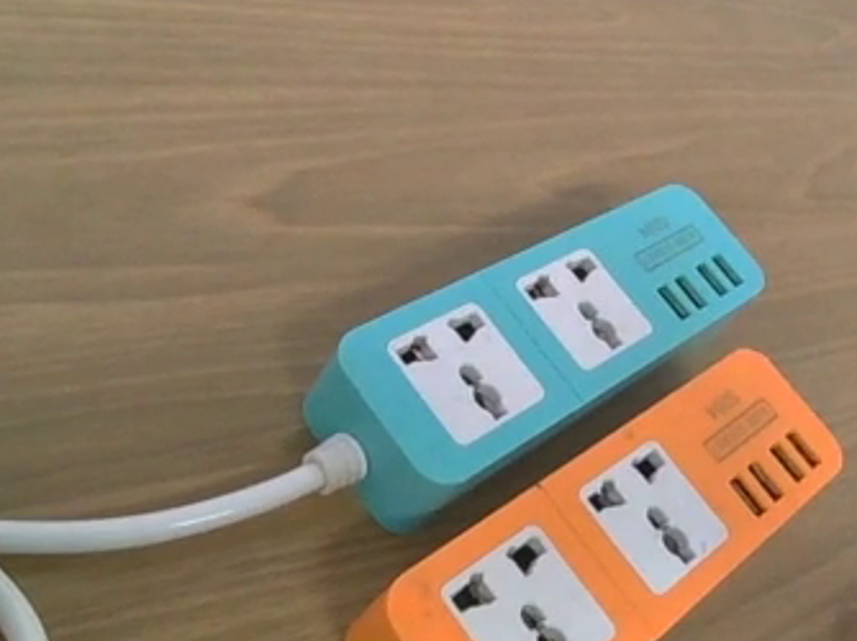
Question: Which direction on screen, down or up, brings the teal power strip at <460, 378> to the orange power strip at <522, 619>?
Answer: down

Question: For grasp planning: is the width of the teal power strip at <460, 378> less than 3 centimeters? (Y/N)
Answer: N

